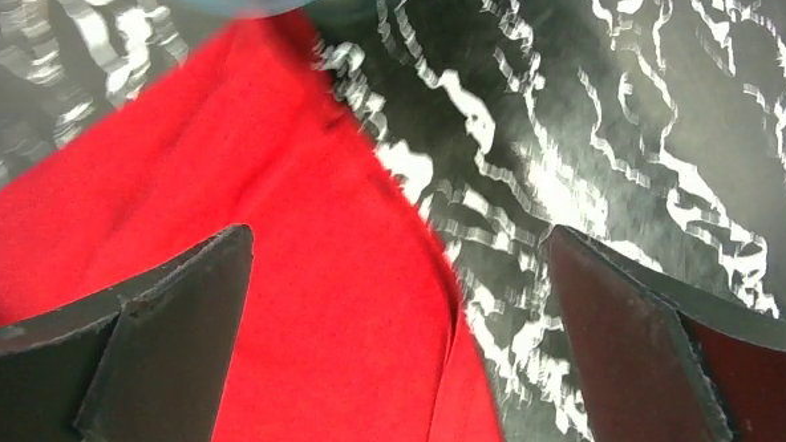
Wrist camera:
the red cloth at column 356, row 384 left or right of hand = left
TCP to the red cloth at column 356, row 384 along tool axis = 4.0 cm
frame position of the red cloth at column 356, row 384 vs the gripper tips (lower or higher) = lower
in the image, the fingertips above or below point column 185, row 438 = above
